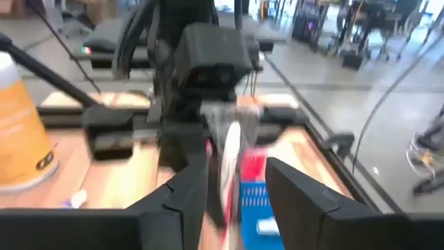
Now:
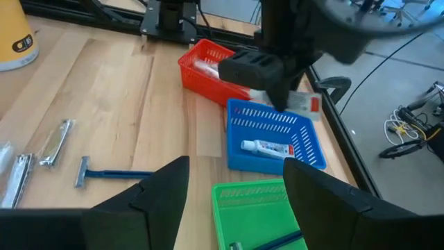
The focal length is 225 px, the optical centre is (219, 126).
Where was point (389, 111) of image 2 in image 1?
[406, 141]
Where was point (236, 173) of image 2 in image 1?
out of view
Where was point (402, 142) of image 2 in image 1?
[432, 171]
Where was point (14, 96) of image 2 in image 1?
hidden
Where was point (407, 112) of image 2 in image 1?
[426, 139]
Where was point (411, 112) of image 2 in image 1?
[431, 138]
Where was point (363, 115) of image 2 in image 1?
[381, 151]
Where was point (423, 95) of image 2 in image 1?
[436, 119]
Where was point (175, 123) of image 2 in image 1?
hidden
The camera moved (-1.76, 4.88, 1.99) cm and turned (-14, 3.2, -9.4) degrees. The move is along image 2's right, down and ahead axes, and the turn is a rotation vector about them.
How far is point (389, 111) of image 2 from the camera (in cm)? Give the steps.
Match in image 1: (406, 141)
Lens distortion: small
Without the rotation = (406, 141) rotated by (14, -3.2, 9.4) degrees = (385, 115)
Disparity in x = 385 − 389 = -4 px, too small to triangulate
Depth ≈ 219.3 cm
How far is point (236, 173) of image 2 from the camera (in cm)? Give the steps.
Match in image 1: out of view, so can't triangulate
Depth ≈ 35.4 cm
